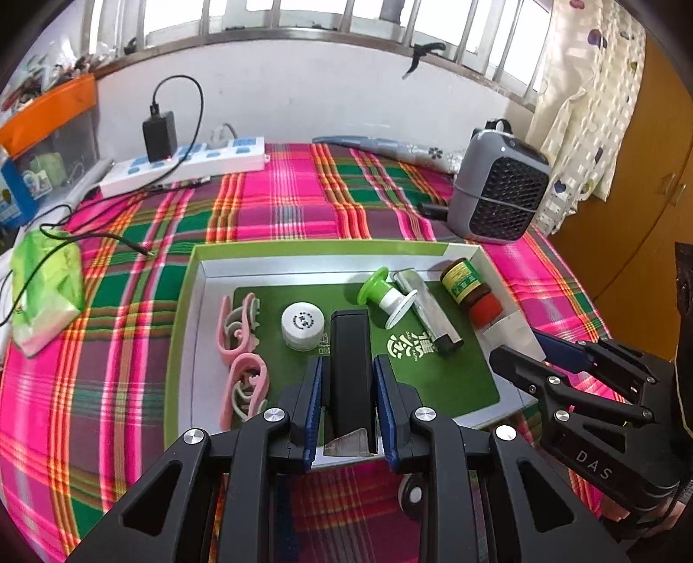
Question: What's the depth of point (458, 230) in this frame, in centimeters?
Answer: 27.3 cm

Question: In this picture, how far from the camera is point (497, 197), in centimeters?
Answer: 23.2 cm

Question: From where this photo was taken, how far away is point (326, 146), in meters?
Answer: 0.399 m

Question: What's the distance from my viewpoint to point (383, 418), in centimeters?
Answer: 8.6 cm

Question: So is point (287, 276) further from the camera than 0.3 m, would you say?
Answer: No

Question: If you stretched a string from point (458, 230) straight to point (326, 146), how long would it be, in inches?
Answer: 10.6 in

